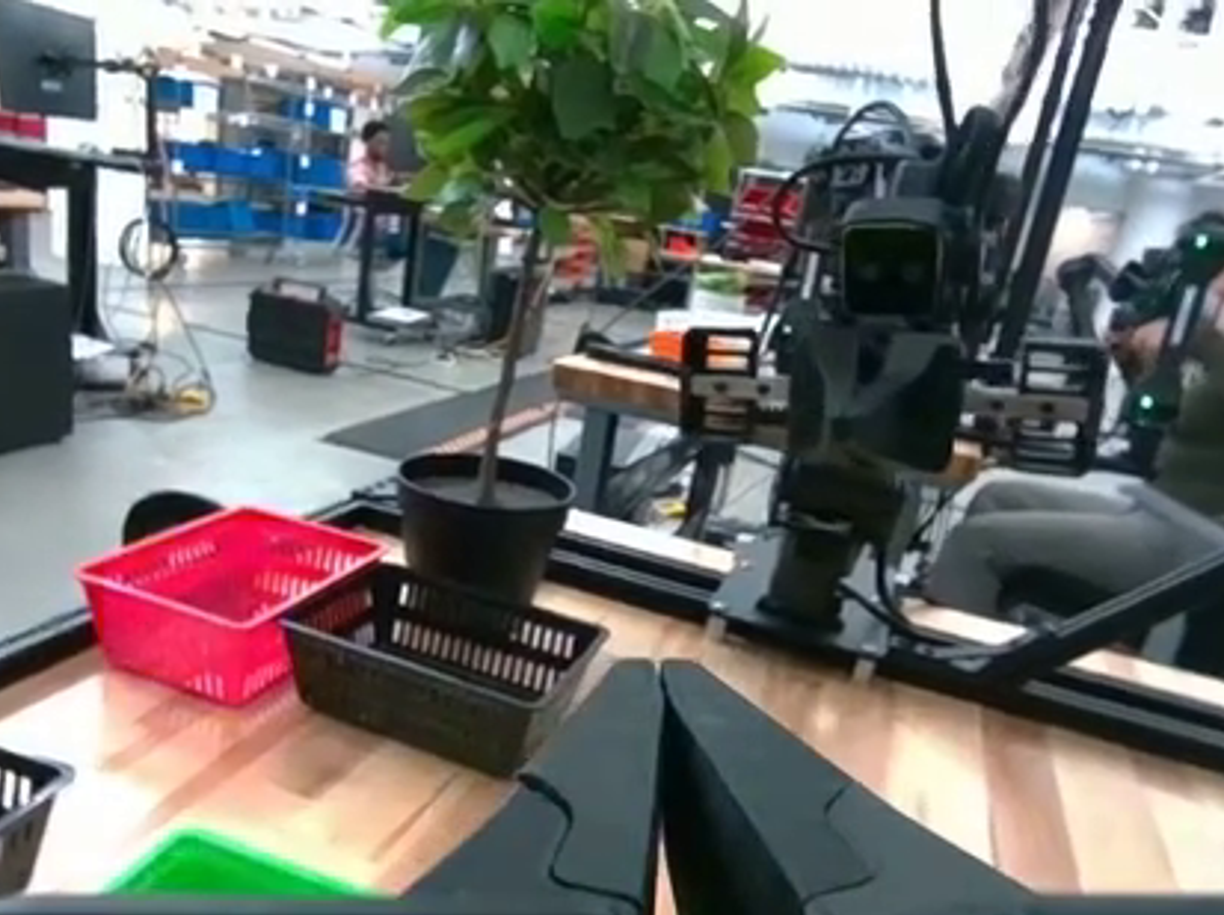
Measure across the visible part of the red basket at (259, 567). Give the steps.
Actual size: about 17.8 cm
Edges: (103, 656), (384, 551)
Size in pixels = sqrt((384 - 103)^2 + (656 - 551)^2) = 300 px
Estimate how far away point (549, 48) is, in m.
0.488
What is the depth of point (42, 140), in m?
3.803
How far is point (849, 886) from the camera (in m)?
0.058
